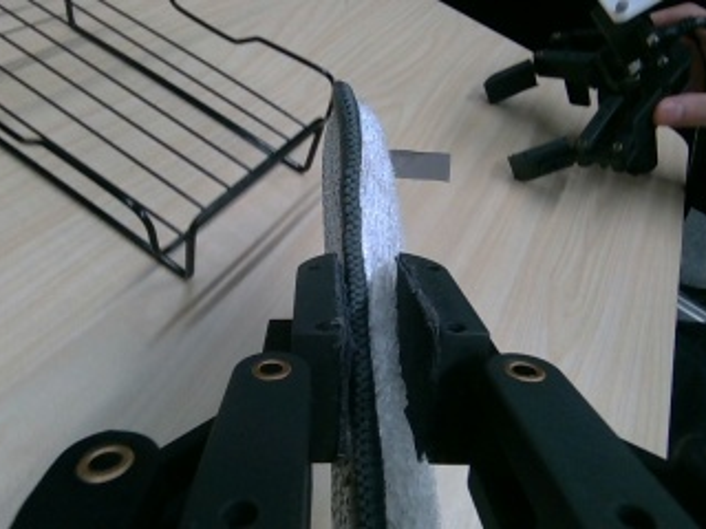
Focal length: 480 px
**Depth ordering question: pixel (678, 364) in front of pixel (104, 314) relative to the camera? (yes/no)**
No.

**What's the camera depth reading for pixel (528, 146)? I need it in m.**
0.398

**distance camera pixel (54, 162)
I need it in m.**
0.244

